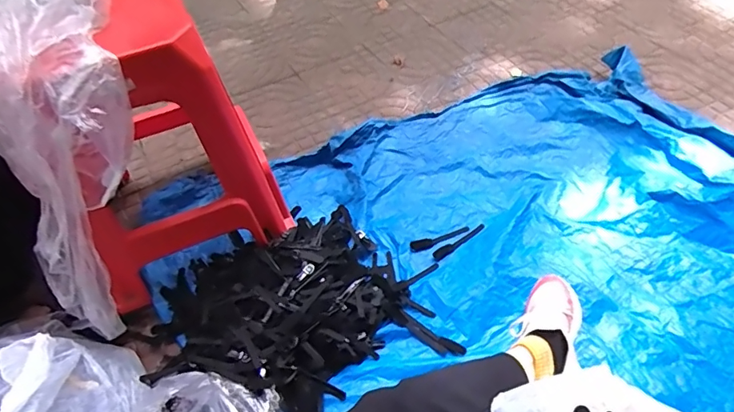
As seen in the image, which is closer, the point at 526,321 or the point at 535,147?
the point at 526,321

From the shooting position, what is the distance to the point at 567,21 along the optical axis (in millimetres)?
1676

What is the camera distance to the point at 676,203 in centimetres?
105.3

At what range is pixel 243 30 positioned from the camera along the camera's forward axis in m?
1.630

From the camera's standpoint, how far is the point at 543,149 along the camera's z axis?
4.089 ft

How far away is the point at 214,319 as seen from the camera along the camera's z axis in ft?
2.933

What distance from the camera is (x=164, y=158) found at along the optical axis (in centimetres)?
128.1

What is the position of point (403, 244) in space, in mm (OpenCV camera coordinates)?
(80, 84, 1061)

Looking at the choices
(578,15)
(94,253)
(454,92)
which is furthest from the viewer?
(578,15)

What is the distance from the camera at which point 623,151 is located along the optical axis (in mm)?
1201

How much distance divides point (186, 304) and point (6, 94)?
19.27 inches

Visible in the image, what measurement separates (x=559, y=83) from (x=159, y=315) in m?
1.195

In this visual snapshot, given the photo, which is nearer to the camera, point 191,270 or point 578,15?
point 191,270

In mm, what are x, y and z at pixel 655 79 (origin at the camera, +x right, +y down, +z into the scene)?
(853, -374, 1441)

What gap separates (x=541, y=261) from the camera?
0.998 meters

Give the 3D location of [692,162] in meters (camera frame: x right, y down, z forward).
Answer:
(0.718, -0.097, 1.077)

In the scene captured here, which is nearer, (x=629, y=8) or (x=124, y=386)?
(x=124, y=386)

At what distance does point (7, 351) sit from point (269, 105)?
0.921 meters

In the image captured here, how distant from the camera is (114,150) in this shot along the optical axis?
0.711m

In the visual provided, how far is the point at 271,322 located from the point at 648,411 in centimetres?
57.8

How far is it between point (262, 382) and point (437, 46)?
120.6cm

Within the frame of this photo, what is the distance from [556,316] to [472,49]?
101.7 centimetres

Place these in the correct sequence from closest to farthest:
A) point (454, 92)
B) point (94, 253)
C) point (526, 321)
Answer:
point (94, 253), point (526, 321), point (454, 92)
